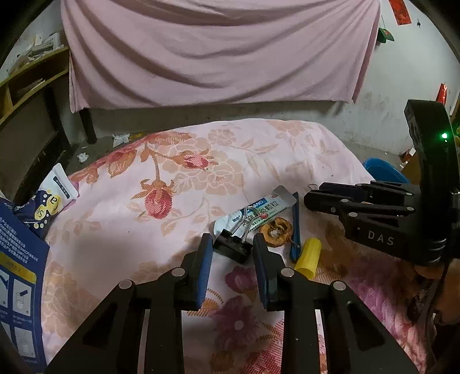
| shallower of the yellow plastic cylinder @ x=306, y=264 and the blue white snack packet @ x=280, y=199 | the yellow plastic cylinder |
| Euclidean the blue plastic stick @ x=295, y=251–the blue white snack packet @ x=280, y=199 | 54 mm |
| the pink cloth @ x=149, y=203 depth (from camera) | 136 mm |
